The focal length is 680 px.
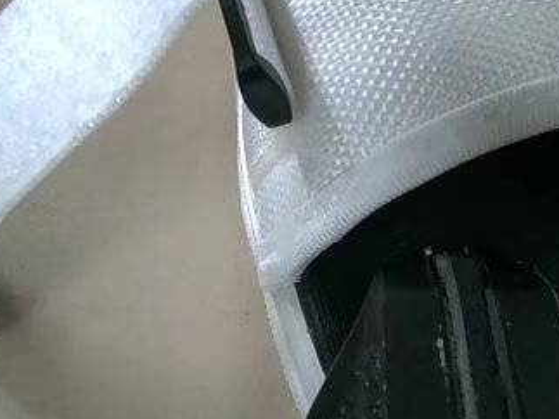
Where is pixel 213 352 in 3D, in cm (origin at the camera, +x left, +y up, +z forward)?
(1.0, -2.2, 10.6)

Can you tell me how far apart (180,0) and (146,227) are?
5.3 cm

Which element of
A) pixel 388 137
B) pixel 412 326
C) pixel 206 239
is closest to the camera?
pixel 412 326

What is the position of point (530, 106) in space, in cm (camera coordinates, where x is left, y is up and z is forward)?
(-3.4, 1.4, 8.9)

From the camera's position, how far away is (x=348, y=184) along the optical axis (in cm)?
9.2

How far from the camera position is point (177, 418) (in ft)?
0.333

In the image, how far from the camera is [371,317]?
0.070 metres

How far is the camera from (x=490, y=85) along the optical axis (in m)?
0.089

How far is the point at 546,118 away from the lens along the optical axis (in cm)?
9.0

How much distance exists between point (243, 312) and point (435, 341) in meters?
0.049

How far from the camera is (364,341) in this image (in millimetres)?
67

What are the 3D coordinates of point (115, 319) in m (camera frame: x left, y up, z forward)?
(0.025, -0.017, 0.112)

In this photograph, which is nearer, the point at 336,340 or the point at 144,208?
the point at 336,340

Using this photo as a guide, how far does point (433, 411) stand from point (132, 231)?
7.5 centimetres

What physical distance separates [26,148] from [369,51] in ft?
0.153

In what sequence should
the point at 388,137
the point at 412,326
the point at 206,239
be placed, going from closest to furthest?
the point at 412,326 → the point at 388,137 → the point at 206,239

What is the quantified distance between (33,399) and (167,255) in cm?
2.9

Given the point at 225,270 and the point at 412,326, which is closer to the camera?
the point at 412,326

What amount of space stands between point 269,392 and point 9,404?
3.7cm

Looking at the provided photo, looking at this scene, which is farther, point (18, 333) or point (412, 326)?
point (18, 333)

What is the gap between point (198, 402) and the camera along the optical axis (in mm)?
102

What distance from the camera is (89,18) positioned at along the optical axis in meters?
0.083

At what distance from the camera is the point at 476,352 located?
62mm
